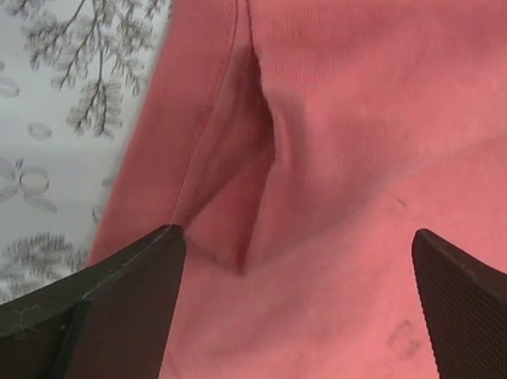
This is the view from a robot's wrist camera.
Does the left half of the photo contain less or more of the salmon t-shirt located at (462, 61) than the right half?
Less.
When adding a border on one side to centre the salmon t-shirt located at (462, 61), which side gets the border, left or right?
Right.
